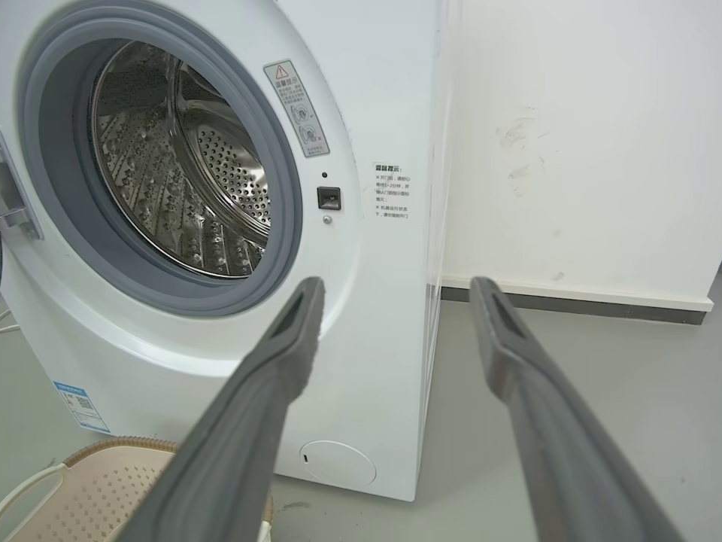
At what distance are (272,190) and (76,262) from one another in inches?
12.70

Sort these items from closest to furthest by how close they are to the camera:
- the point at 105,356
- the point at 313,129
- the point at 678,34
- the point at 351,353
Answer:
the point at 313,129
the point at 351,353
the point at 105,356
the point at 678,34

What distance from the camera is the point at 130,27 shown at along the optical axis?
331mm

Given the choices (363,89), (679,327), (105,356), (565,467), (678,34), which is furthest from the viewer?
(679,327)

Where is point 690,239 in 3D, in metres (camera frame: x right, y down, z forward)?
(0.762, -0.072, 0.783)

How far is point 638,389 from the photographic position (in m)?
0.723

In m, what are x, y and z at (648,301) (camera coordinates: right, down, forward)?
(0.718, 0.077, 0.863)

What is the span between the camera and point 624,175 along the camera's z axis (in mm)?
770

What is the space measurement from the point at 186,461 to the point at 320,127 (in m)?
0.311

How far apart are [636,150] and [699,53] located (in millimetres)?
203

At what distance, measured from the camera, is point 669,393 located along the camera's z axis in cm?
70.6

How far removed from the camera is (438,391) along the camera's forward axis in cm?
75.5

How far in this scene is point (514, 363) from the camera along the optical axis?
0.265 feet

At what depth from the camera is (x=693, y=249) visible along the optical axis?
0.791m

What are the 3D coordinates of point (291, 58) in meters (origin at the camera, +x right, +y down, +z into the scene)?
(-0.058, -0.177, 0.310)

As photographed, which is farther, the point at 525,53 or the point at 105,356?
the point at 525,53

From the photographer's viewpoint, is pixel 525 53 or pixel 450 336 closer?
pixel 525 53

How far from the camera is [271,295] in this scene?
1.448 feet

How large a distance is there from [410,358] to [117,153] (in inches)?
24.40

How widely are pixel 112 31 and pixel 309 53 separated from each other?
195 mm

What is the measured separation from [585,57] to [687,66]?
194mm

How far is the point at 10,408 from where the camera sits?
0.787m
